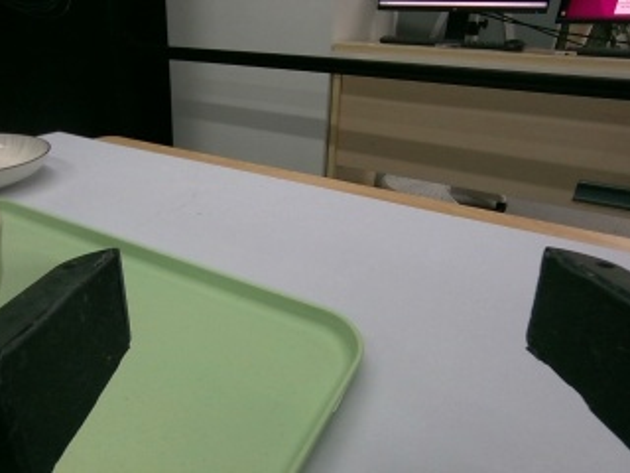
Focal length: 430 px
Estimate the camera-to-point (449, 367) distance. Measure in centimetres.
~23.1 centimeters

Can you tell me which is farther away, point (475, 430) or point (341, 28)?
point (341, 28)

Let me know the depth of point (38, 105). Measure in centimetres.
~94.1 centimeters

